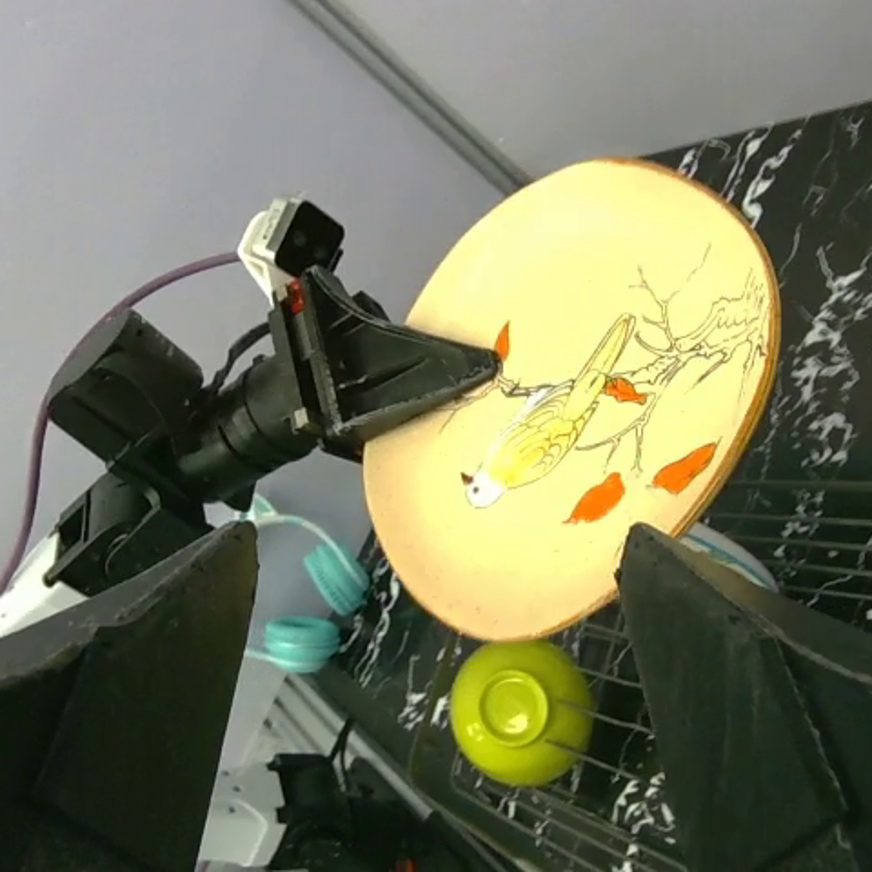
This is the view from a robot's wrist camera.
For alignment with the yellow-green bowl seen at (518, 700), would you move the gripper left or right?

Right.

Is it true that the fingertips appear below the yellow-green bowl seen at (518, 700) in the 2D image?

No.

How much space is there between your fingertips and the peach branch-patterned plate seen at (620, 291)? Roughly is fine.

167 mm.

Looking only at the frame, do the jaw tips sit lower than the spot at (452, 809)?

No.

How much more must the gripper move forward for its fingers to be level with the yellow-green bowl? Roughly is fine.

103 mm.

